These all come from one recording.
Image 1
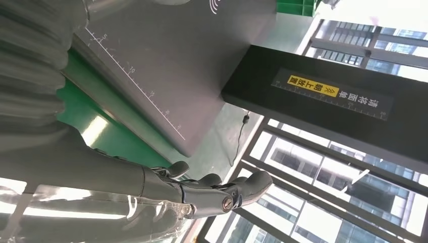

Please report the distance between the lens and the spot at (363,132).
290 millimetres
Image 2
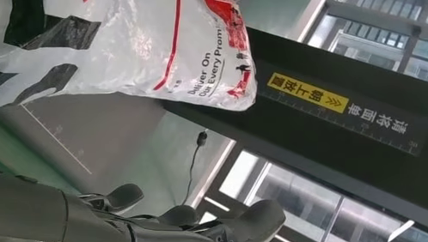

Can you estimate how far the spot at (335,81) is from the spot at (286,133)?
71 millimetres
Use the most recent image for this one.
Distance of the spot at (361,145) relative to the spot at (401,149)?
31 millimetres
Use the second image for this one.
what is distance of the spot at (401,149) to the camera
318 millimetres
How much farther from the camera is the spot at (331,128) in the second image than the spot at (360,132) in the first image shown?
46 millimetres
